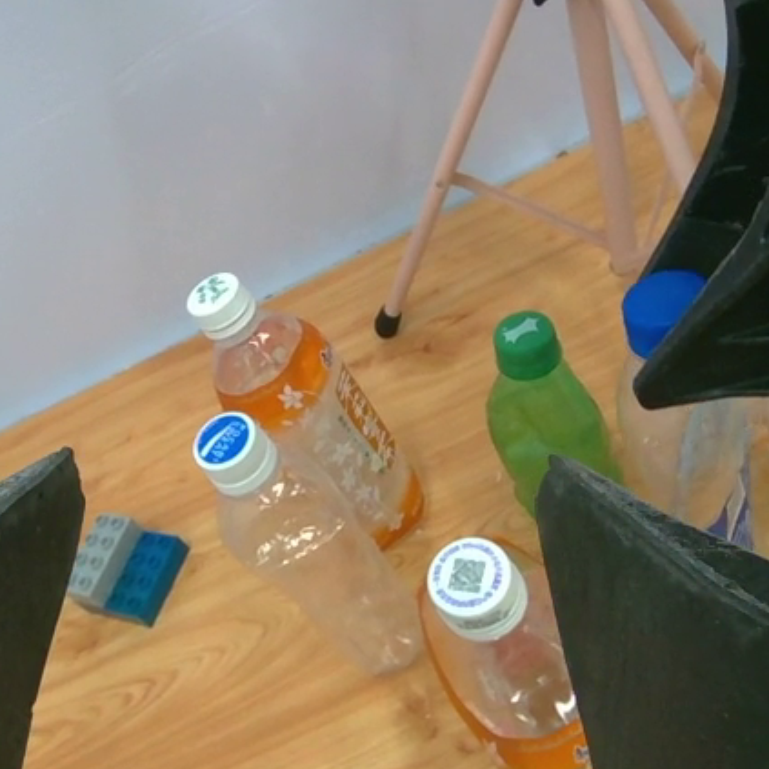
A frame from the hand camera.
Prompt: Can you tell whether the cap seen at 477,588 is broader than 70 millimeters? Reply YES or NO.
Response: NO

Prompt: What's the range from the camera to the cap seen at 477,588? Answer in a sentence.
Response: The range from the camera to the cap seen at 477,588 is 258 millimeters.

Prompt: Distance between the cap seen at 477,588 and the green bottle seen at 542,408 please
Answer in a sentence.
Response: From the cap seen at 477,588 to the green bottle seen at 542,408 it is 157 millimeters.

